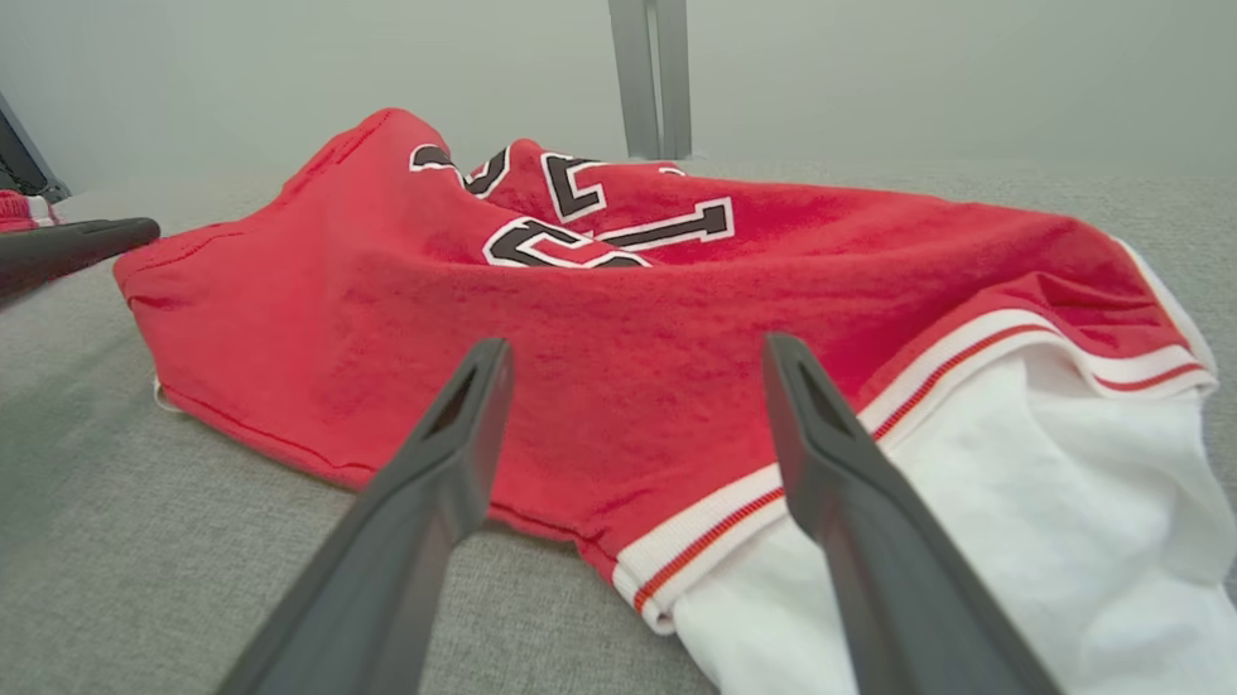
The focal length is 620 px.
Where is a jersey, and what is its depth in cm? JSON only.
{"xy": [869, 284], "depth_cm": 16.1}
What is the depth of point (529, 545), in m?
0.180
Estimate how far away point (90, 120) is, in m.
0.897
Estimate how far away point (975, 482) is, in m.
0.129
